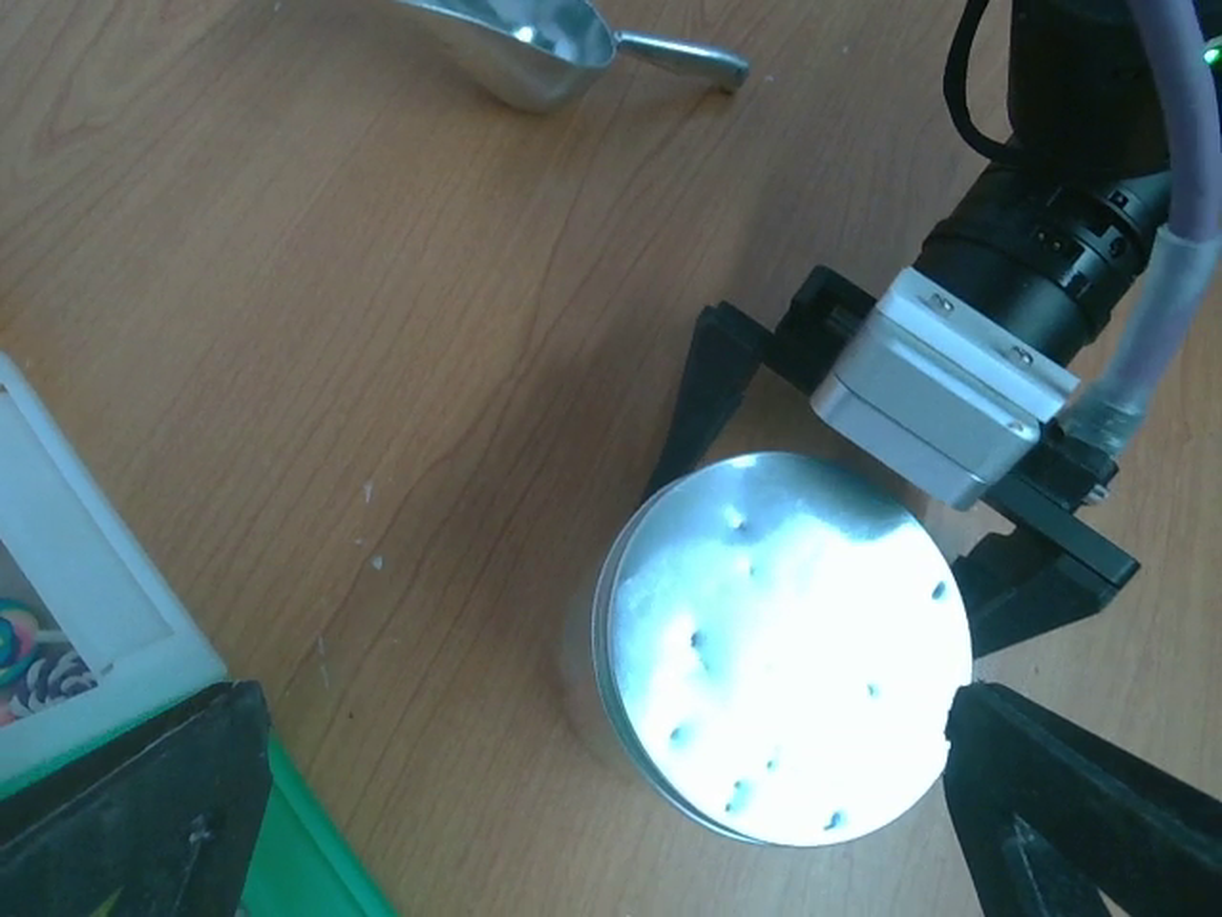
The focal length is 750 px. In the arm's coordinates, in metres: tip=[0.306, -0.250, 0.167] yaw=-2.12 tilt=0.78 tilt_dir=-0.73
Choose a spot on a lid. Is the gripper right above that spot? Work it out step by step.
Lid: pixel (783, 640)
Spot straight below the gripper: (527, 722)
Error right in the image ≈ 0.048 m
Error up in the image ≈ 0.018 m
Image right, in the arm's axes = (cos(yaw), sin(yaw)) = (cos(-2.12), sin(-2.12)) = (-0.522, -0.853)
Image up, in the arm's axes = (-sin(yaw), cos(yaw)) = (0.853, -0.522)
Move = error right × image right + error up × image up = 0.048 × (-0.522, -0.853) + 0.018 × (0.853, -0.522) = (-0.010, -0.050) m
New position = tip + move = (0.306, -0.250) + (-0.010, -0.050) = (0.296, -0.300) m
Length of the move = √((-0.010)² + (-0.050)²) = 0.051 m
Lined up (within 0.02 m)? 0.051 ≥ 0.02, so no
